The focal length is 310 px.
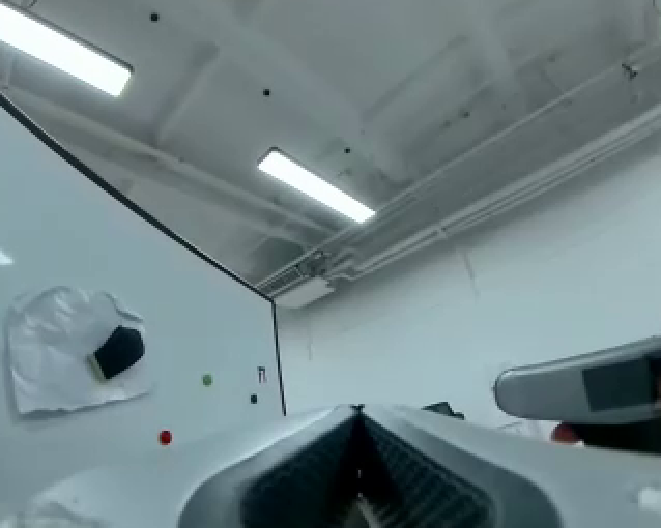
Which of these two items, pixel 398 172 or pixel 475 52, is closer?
pixel 475 52

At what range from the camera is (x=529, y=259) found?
3.070m

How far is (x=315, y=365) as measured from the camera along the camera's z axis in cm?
456.8

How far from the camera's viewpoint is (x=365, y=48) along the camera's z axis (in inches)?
89.50

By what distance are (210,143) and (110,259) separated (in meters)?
2.657

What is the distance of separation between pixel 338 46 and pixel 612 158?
10.548ft

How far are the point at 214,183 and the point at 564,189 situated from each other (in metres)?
3.885

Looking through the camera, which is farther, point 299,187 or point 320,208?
point 320,208

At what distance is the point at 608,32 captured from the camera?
2.039m

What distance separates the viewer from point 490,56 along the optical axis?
2392 mm

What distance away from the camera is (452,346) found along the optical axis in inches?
133.29

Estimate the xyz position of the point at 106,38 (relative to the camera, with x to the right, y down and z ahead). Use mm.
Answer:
(-1730, -1680, 1762)

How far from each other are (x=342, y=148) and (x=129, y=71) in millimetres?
2235

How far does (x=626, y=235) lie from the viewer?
2.435 metres

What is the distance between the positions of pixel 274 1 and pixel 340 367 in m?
4.197

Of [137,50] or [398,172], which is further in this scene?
[398,172]

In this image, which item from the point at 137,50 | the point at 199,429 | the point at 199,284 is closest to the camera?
the point at 199,429

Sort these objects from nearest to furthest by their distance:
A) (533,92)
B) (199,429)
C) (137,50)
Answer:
(199,429) → (137,50) → (533,92)

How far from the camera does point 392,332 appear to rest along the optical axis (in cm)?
392.5

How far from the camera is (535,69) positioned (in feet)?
8.227

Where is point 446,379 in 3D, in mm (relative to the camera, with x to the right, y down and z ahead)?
(1301, 1333, 3312)

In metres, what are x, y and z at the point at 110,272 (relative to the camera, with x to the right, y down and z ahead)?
(-0.454, 0.022, 0.579)

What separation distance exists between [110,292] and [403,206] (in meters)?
3.286
